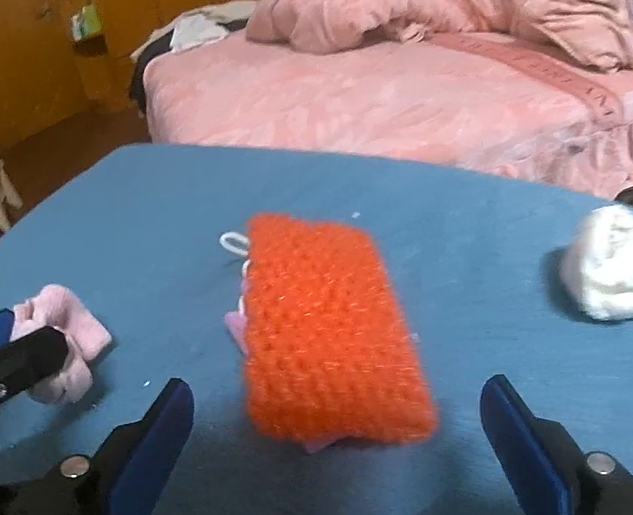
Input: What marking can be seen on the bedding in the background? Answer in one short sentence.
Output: A darker pink band with lettering or a printed design runs across the pink bedding.
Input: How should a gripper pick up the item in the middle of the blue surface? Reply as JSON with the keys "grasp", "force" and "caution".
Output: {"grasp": "close the jaws on its left and right sides", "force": "gentle to moderate, since it looks soft", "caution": "avoid snagging the loose white loop at its edge"}
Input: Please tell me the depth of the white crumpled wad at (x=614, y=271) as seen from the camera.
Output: ~5.9 inches
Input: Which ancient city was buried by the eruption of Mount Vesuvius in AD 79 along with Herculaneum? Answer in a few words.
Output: Pompeii
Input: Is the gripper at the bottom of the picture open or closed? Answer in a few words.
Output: Open, with jaws apart
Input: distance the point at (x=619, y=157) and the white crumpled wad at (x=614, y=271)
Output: ~26.0 inches
